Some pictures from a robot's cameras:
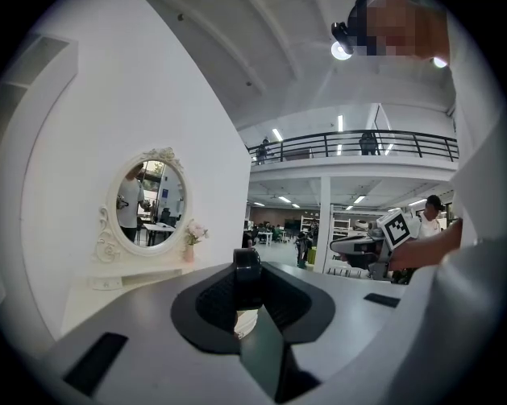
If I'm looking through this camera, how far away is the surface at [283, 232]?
546 cm or so.

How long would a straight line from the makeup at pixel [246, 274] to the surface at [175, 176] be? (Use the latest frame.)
Somewhere around 92 cm.

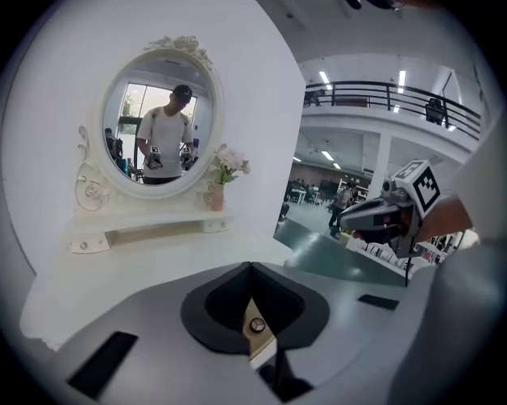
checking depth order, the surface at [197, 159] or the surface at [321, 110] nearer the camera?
Should be the surface at [197, 159].

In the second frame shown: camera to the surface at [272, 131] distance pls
The surface at [272, 131] sits about 77 cm away.

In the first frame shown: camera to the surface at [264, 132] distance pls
The surface at [264, 132] sits about 502 cm away.

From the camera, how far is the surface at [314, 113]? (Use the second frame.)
It's roughly 235 cm from the lens.

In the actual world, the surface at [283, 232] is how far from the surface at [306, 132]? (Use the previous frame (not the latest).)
448 cm

